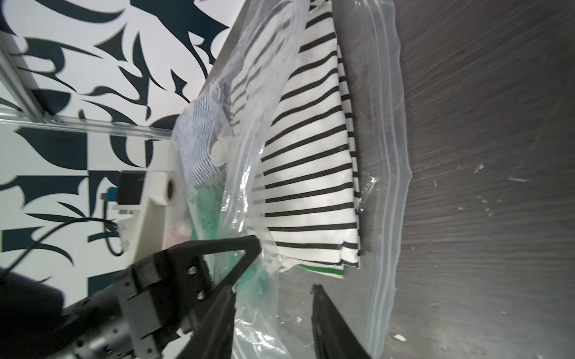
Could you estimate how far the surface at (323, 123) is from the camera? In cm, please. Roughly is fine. Depth: 20 cm.
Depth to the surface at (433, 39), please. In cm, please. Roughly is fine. Roughly 15 cm.
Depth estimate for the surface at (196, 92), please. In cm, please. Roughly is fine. 65 cm.
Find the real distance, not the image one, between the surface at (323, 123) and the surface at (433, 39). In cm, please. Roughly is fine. The distance is about 10 cm.
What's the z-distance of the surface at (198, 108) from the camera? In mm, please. It's roughly 436 mm from the lens.
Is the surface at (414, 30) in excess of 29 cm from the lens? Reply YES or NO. NO
